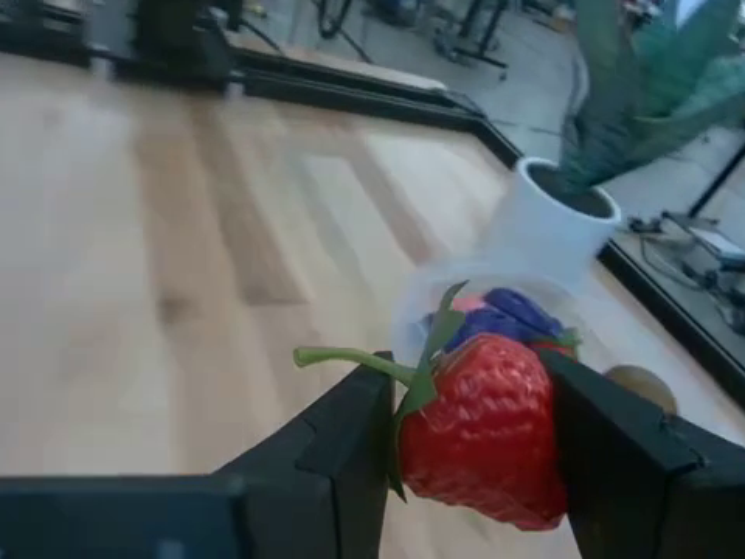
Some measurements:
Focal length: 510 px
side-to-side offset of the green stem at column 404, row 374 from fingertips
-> Left: 1.3 cm
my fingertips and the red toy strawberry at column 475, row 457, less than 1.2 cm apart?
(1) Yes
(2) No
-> (2)
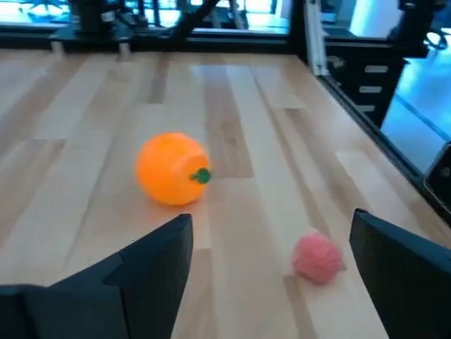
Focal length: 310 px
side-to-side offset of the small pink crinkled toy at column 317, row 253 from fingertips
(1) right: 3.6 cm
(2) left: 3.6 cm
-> (1)
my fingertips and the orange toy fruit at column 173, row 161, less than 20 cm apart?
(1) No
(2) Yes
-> (2)
